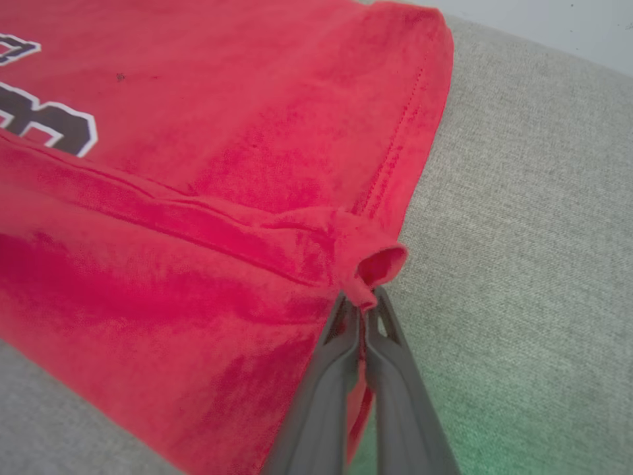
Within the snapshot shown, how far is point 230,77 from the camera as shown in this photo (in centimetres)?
15.9

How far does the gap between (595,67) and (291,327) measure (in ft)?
0.792

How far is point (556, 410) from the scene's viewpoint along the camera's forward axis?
0.099 metres

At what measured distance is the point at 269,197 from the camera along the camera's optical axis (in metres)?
0.127

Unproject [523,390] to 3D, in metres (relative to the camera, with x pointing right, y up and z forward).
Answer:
(0.070, -0.052, 0.102)

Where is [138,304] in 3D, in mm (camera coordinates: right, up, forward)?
(-58, -22, 115)

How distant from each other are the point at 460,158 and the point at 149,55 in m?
0.163

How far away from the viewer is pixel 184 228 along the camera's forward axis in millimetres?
122

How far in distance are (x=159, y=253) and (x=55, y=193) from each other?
0.186 feet

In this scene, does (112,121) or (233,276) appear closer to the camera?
(233,276)

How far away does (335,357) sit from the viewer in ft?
0.237

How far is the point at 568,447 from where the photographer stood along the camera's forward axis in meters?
0.094

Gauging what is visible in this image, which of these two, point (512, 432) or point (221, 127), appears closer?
point (512, 432)

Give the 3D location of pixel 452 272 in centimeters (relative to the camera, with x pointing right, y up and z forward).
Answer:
(5.2, -1.4, 12.0)

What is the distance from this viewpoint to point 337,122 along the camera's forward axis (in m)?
0.136

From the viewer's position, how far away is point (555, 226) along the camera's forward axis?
126mm

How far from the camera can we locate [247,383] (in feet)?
0.337

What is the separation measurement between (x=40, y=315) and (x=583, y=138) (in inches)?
9.50

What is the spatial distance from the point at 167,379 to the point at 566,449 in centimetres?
12.8

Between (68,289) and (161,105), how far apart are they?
0.086 metres
